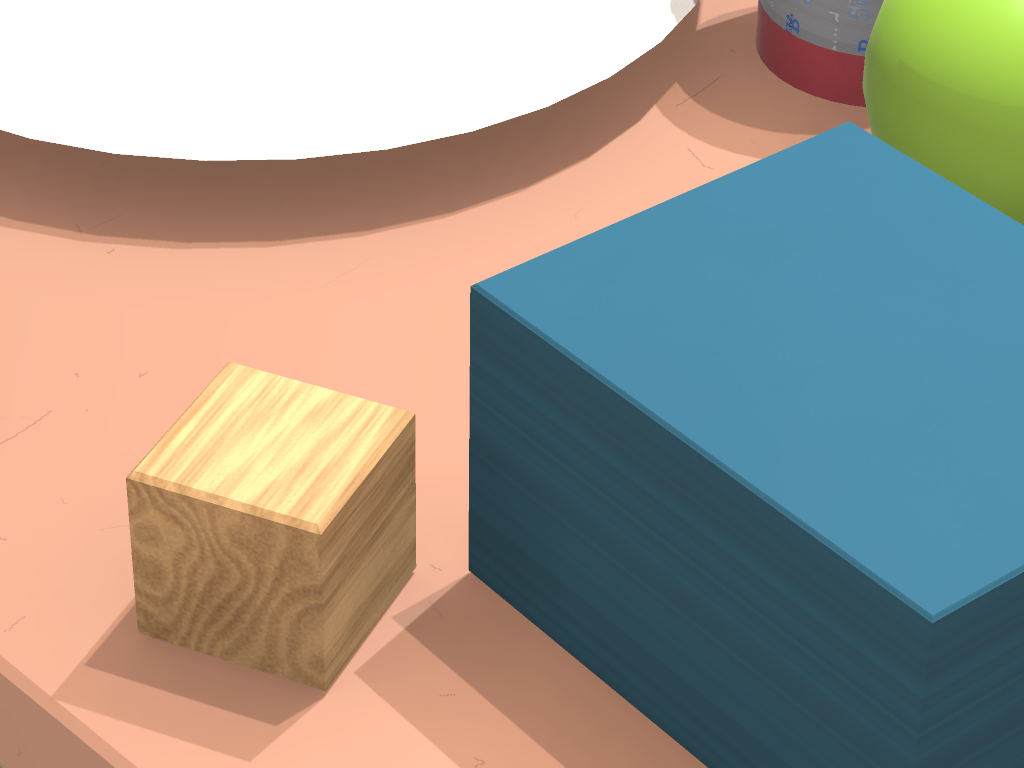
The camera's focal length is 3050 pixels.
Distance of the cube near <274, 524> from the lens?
Somewhere near 58.4 cm.
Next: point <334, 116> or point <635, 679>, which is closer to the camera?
Point <635, 679> is closer.
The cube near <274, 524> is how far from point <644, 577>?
My estimate is 7.2 cm.
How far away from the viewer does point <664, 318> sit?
Estimated at 58.4 cm.
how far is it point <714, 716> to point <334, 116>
About 24.3 cm, straight-line.
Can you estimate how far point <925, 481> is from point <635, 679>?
The distance is about 8.4 cm.
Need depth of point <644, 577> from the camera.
Point <644, 577> sits about 58.2 cm away.
